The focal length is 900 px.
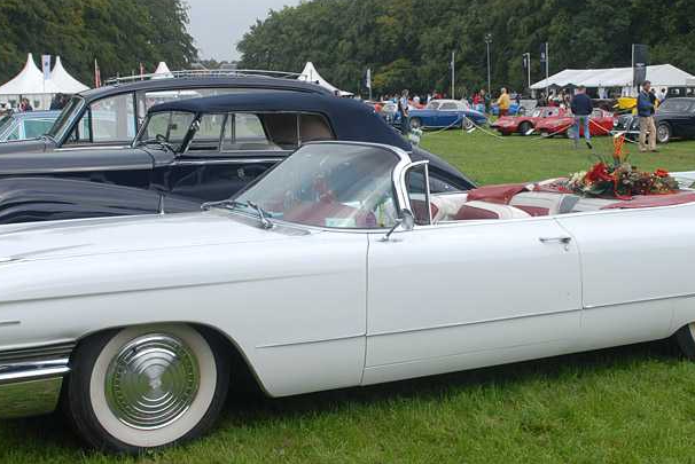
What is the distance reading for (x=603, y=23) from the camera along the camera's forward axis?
6667 cm

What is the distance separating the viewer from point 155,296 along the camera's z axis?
373 centimetres

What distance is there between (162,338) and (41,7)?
81850mm

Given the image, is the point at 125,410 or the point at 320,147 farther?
the point at 320,147

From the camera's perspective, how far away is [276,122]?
7.81 metres

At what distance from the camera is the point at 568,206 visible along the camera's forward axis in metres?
5.28

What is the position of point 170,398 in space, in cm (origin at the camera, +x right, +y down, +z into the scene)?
(-75, 71, 395)

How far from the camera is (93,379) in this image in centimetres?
377

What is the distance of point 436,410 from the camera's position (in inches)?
172

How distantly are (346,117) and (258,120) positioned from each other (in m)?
0.76

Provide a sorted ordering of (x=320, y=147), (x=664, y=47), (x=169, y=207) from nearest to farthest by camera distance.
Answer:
1. (x=320, y=147)
2. (x=169, y=207)
3. (x=664, y=47)

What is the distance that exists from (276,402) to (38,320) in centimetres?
139

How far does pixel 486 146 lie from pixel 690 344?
2070cm

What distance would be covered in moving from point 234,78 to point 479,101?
174 ft

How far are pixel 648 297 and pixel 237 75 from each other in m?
5.55

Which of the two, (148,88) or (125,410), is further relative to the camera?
(148,88)

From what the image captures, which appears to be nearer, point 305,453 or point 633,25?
point 305,453

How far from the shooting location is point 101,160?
298 inches

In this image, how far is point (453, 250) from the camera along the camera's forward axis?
4235mm

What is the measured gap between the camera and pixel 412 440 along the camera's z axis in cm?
405

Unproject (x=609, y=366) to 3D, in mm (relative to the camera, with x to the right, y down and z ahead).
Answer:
(1466, 751, 4995)

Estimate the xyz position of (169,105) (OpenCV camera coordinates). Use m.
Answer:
(-1.59, -1.13, 8.18)

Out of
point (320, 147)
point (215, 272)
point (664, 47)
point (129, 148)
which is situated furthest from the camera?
point (664, 47)
